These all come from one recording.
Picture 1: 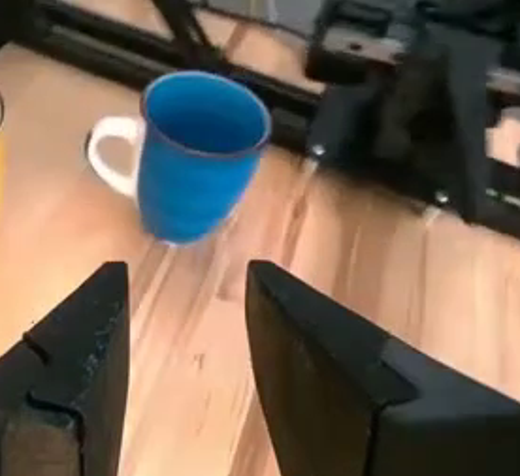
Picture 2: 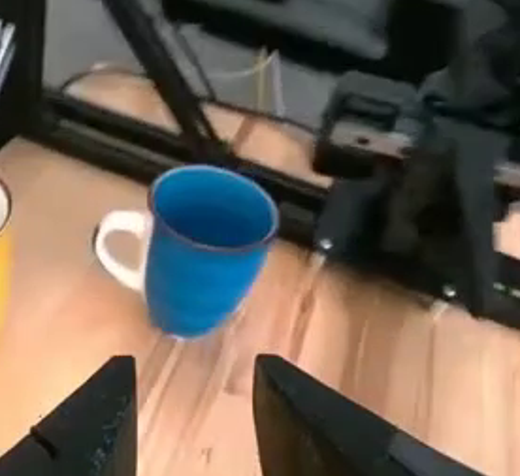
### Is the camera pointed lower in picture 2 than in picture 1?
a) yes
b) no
b)

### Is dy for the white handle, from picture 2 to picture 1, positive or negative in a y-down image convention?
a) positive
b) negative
b)

